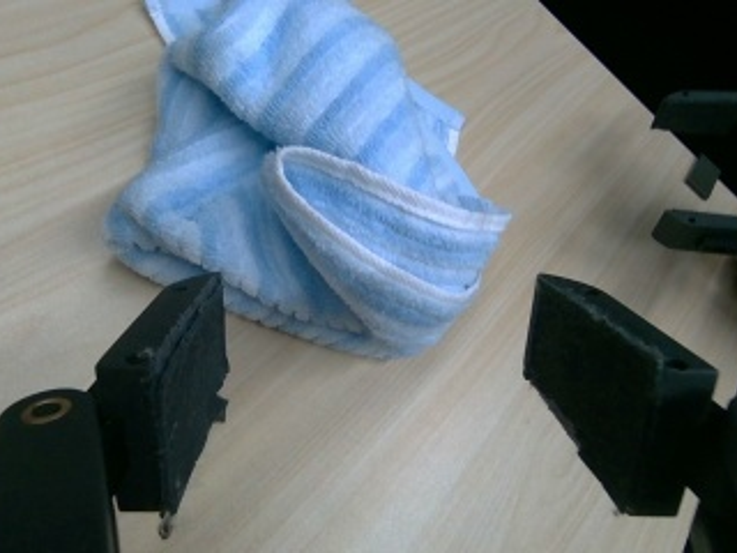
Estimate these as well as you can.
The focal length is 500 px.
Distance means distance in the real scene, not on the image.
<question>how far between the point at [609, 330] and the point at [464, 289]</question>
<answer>About 10 centimeters</answer>
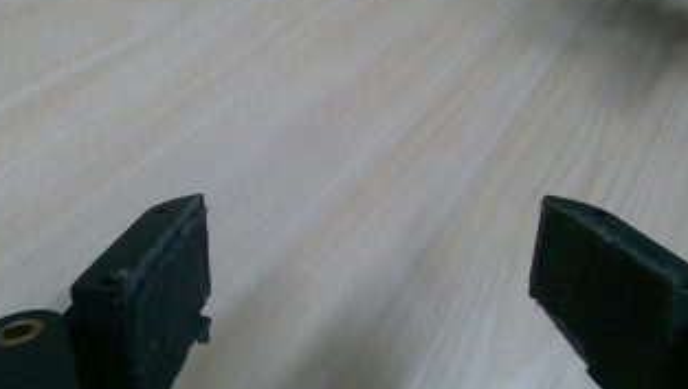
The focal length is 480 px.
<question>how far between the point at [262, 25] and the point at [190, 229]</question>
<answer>About 13 centimeters</answer>
